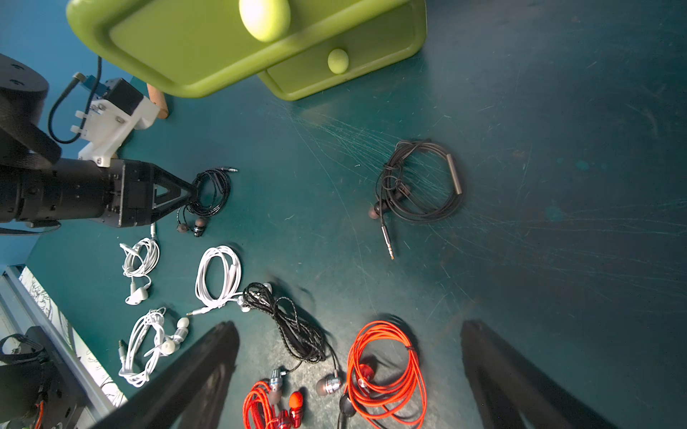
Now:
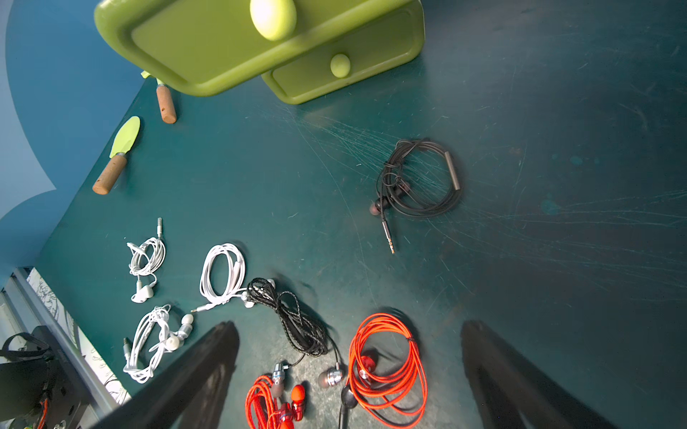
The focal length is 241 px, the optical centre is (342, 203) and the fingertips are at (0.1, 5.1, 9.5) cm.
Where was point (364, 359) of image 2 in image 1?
[362, 367]
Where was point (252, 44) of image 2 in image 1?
[243, 44]
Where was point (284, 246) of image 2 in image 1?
[281, 249]
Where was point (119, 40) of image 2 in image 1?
[96, 40]
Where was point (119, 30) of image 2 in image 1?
[95, 29]
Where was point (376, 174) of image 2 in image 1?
[376, 176]
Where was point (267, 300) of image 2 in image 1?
[263, 305]
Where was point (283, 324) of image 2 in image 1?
[280, 330]
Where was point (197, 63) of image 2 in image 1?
[185, 64]
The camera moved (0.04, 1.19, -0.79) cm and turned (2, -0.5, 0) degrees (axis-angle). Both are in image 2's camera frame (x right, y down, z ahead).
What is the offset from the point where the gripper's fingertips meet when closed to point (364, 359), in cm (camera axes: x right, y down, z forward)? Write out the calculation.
In image 1: (362, 367)
Lens distortion: small
Without the rotation = (362, 367) rotated by (-2, 0.5, 0) degrees = (365, 380)
Disparity in y = 380 - 359 = 21 px
Pixels from centre = 380 - 203 = 177 px
Depth = (focal length * move down - pixels from centre * move ahead) / disparity = (241 * 1.19 - 177 * (-0.79)) / 21 = (286.79 - (-139.83)) / 21 = 426.62 / 21 = 20.3 cm
Right of the camera: about 1.8 cm
Down from the camera: about 12.3 cm
Offset = (right, down, depth) - fingertips = (1.8, 12.3, 20.3) - (0.1, 5.1, 9.5) = (1.7, 7.2, 10.8) cm
Between the fingers? no
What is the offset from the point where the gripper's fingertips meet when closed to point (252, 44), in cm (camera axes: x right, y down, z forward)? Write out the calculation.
In image 1: (243, 44)
Lens distortion: small, but non-square pixels can throw off triangulation
Depth: about 15.5 cm
Right of the camera: about -5.8 cm
Down from the camera: about -9.5 cm
Offset = (right, down, depth) - fingertips = (-5.8, -9.5, 15.5) - (0.1, 5.1, 9.5) = (-5.9, -14.6, 6.0) cm
Between the fingers? no
